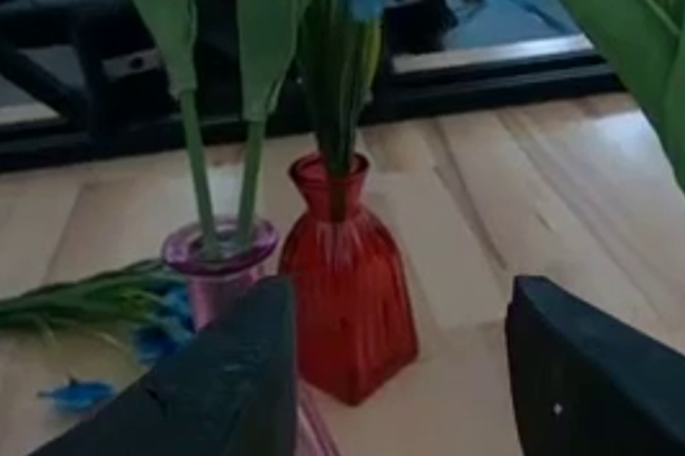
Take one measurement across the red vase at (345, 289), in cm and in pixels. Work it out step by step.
True size ~ 11.2 cm
Endpoints: (323, 165), (366, 399)
Size in pixels = sqrt((366 - 323)**2 + (399 - 165)**2) = 238 px
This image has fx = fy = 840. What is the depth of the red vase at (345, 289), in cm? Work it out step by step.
Depth = focal length * true size / size in pixels = 840 * 11.2 / 238 = 39.5 cm
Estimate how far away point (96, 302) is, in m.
0.459
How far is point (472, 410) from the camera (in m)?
0.379
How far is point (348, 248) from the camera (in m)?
0.376
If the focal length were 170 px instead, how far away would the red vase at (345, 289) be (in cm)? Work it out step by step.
Depth = focal length * true size / size in pixels = 170 * 11.2 / 238 = 8.0 cm
